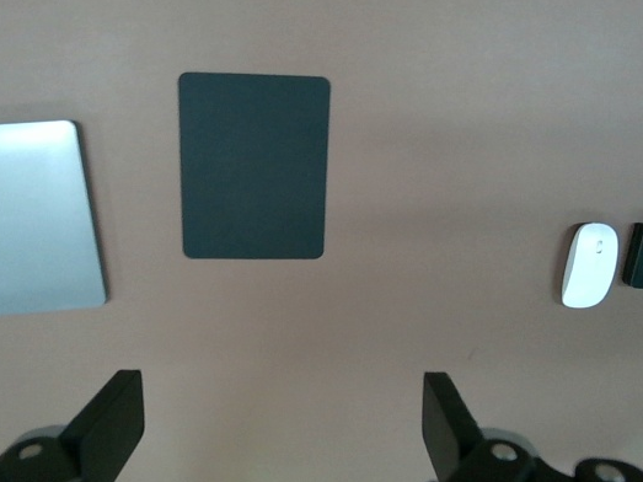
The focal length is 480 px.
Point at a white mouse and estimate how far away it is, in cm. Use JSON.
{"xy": [591, 266], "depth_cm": 58.5}
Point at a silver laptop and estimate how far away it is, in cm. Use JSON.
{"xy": [6, 245], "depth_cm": 52.3}
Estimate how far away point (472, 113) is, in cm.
54.8
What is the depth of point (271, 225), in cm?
55.5
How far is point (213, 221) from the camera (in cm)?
54.7
